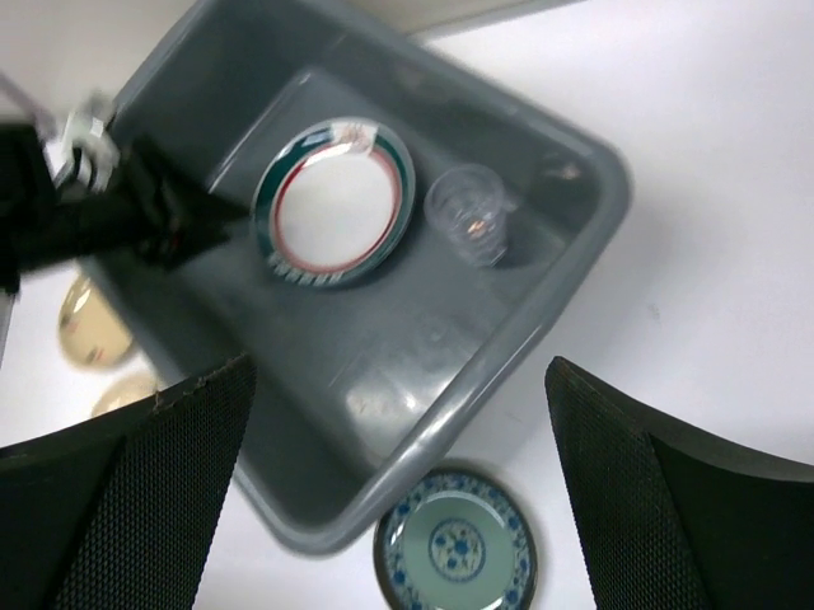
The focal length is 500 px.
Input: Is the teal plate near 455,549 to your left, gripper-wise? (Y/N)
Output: N
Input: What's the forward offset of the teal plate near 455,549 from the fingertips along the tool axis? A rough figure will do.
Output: about 4 centimetres
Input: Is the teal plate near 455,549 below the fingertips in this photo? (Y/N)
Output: Y
